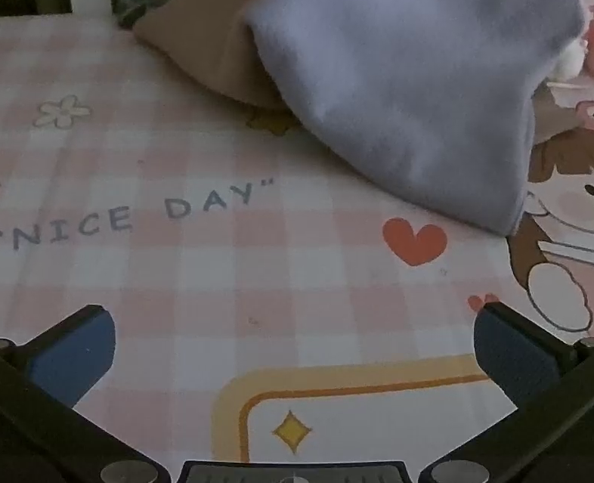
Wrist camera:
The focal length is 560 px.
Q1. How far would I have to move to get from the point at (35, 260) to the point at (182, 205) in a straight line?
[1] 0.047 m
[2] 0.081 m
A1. 2

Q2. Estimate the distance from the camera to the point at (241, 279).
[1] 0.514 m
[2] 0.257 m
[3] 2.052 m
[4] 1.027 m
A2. 2

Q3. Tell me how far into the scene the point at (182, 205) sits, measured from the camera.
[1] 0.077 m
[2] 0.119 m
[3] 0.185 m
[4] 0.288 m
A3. 4

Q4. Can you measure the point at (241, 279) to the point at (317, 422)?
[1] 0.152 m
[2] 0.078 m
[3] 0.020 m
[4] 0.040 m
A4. 2

